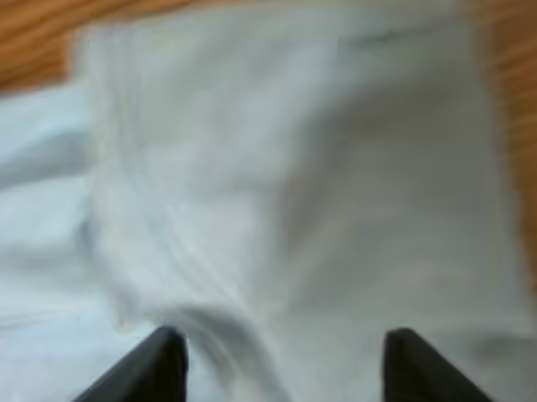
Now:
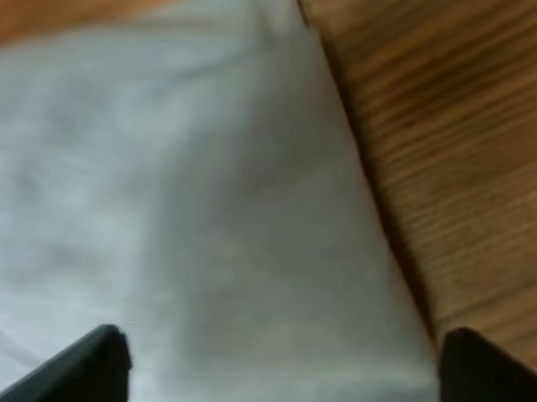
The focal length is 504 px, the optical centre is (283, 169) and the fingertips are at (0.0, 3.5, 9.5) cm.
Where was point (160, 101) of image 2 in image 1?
[341, 60]
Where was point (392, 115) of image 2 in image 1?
[510, 103]
